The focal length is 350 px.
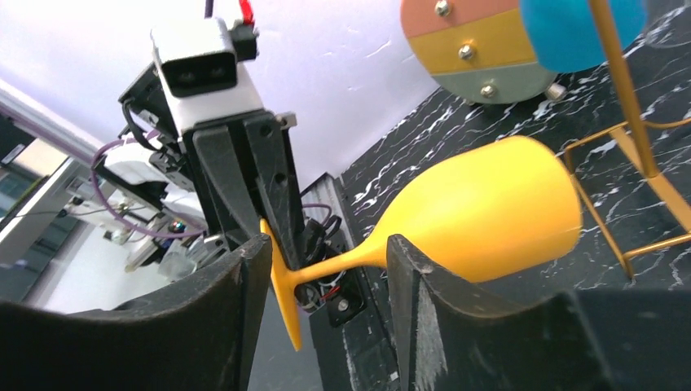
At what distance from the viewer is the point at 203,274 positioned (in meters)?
0.097

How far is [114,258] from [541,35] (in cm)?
280.6

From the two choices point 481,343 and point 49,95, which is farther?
point 49,95

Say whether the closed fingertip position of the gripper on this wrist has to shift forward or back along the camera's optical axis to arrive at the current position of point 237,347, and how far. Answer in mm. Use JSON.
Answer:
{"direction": "back", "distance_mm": 46}

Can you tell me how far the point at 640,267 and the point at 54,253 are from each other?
111.74 inches

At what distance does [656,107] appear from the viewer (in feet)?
1.375

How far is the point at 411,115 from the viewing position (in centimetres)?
76.7

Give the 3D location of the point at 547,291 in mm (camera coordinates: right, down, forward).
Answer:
(219, 101, 382)

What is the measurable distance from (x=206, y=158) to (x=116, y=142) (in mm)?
365

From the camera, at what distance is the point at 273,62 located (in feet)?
2.261

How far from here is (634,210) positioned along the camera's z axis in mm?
372

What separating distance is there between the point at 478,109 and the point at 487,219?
1.658 ft

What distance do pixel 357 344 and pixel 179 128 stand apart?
40.4 cm

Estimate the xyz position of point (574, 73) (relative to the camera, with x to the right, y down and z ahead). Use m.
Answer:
(0.348, -0.191, 0.533)

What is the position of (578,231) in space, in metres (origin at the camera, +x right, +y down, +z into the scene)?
(0.125, 0.018, 0.189)

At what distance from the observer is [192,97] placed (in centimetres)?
22.2

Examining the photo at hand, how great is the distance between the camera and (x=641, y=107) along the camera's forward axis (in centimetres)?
43.2

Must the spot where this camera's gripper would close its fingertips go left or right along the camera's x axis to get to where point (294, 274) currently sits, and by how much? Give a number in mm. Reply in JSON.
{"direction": "left", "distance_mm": 22}

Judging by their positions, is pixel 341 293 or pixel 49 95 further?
pixel 49 95

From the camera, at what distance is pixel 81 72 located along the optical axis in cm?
62.9

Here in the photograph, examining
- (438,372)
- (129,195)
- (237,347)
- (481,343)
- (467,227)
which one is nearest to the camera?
(481,343)

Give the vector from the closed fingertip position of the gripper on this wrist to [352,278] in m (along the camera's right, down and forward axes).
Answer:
(0.018, 0.116, 0.441)

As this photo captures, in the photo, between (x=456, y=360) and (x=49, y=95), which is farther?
(x=49, y=95)

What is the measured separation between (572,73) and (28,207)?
43.57 inches

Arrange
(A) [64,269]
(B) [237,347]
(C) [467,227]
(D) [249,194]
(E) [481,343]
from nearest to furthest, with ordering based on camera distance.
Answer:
(E) [481,343] < (B) [237,347] < (C) [467,227] < (D) [249,194] < (A) [64,269]

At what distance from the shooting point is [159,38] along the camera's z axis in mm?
192

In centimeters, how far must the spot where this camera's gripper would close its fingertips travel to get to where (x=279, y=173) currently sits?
9.6
